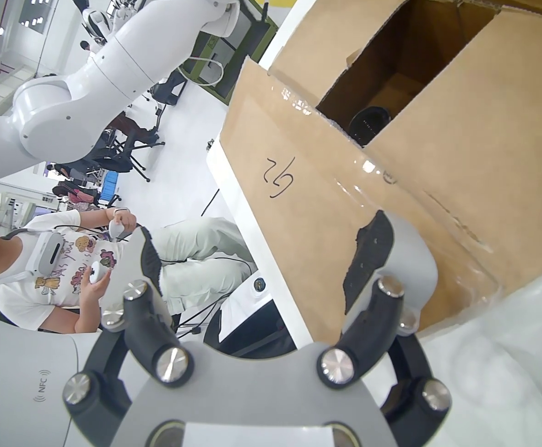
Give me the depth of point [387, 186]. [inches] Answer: 5.5 inches.
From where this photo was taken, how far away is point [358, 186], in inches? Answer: 6.0 inches.
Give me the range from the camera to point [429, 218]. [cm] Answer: 12.2 centimetres.
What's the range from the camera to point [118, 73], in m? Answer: 0.289 metres.
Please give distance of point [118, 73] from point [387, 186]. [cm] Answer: 38.8 centimetres.
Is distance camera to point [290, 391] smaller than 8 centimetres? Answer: Yep.
